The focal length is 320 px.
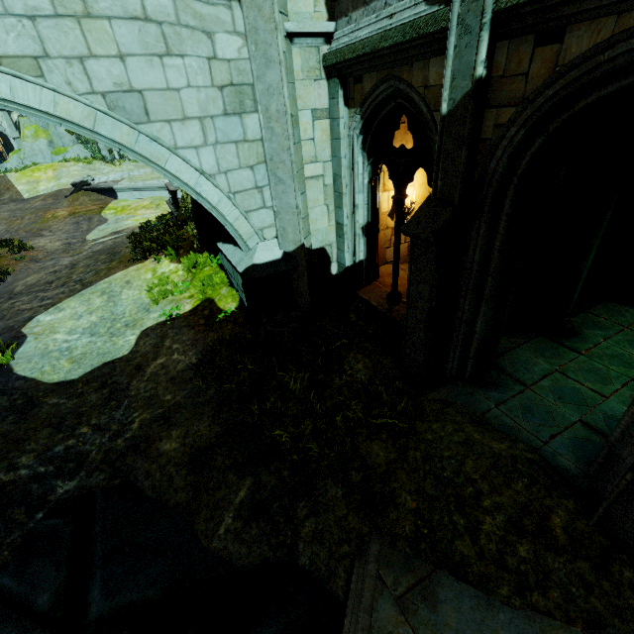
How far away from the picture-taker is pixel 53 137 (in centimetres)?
3067

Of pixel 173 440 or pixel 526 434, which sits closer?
pixel 526 434

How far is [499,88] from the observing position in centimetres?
352

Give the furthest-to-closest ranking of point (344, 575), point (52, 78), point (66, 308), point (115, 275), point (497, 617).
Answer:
point (115, 275) → point (66, 308) → point (52, 78) → point (344, 575) → point (497, 617)

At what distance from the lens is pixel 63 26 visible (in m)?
4.33

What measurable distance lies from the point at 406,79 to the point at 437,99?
0.69m

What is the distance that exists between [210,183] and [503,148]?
4.83m

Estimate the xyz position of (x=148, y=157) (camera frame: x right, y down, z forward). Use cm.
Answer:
(-287, -272, 539)

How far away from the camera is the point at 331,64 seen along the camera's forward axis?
5578mm

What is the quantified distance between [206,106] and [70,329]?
23.5 ft

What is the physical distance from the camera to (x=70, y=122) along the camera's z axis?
15.8ft

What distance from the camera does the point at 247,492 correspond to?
4816 millimetres

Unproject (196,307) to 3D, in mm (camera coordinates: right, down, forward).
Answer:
(-3260, -255, 8586)

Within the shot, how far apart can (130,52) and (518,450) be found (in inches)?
320

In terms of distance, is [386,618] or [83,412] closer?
[386,618]

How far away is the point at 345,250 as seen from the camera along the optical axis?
24.3 ft

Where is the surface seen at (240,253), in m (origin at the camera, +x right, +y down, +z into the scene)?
(-1.76, -1.47, 7.27)

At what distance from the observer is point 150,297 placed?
30.1 feet

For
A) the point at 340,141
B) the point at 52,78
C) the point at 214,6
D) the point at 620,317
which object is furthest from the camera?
the point at 620,317

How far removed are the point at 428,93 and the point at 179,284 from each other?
315 inches

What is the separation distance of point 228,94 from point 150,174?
2423 cm

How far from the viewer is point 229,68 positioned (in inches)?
212

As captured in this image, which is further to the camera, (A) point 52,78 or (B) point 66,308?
(B) point 66,308
